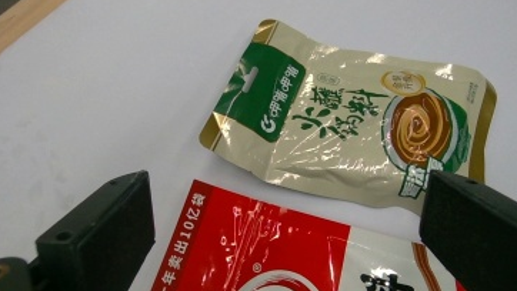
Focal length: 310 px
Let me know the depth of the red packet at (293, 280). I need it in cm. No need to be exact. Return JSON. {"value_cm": 18}
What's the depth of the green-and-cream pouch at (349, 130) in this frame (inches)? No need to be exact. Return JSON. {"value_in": 8}
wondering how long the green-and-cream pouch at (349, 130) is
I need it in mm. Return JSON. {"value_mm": 176}
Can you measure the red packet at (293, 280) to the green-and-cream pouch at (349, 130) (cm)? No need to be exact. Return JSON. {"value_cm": 10}
